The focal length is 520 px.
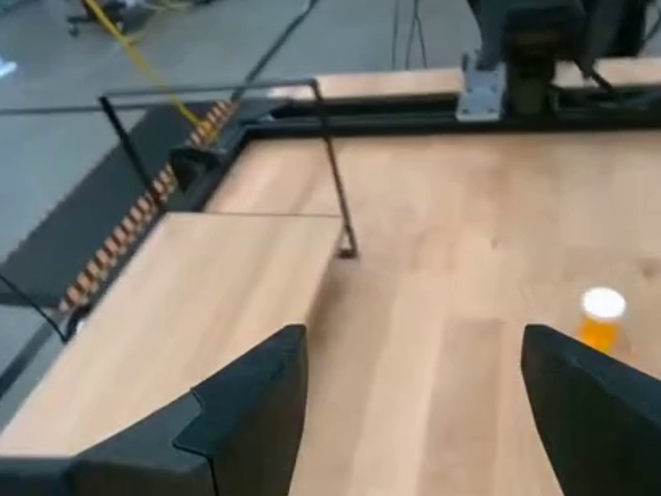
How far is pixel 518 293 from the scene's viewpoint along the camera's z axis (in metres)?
0.431

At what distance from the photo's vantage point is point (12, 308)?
6.373ft

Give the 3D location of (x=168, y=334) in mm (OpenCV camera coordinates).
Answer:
(-129, 69, 421)

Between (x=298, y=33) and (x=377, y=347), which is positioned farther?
(x=298, y=33)

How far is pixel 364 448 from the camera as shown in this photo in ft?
1.184

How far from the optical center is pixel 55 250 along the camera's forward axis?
2.136 m

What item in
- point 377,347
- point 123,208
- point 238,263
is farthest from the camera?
point 123,208

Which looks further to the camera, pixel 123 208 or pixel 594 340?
pixel 123 208

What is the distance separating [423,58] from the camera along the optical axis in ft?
9.103

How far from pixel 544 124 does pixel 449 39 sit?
2.542m

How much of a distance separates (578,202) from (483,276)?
0.136 meters

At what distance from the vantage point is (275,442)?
3.26 inches

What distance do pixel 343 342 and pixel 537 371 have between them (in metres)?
0.347

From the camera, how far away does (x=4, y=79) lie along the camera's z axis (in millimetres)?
3893

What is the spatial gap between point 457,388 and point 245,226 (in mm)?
249

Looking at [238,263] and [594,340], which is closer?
[594,340]

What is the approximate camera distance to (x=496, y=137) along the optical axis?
60.9 cm

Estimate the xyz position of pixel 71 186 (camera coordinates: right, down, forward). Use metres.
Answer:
(-1.218, -0.290, 2.540)

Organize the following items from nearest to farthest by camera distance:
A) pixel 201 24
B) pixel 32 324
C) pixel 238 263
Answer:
pixel 238 263
pixel 32 324
pixel 201 24

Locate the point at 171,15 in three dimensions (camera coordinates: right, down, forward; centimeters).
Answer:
(-125.3, -183.8, 424.4)

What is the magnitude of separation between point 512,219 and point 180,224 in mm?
327

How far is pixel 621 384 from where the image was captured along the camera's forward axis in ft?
0.240

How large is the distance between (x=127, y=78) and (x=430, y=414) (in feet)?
11.653
